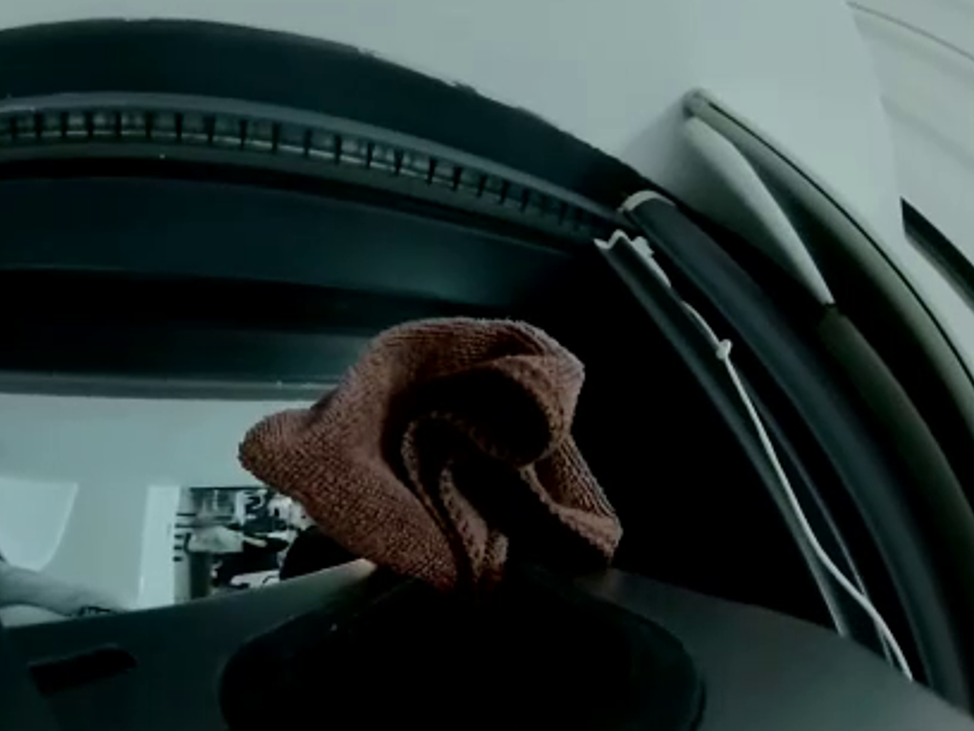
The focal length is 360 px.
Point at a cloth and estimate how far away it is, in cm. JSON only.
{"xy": [438, 455], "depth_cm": 8.9}
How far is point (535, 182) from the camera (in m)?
0.195
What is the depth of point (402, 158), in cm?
15.9
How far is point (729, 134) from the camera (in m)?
0.177
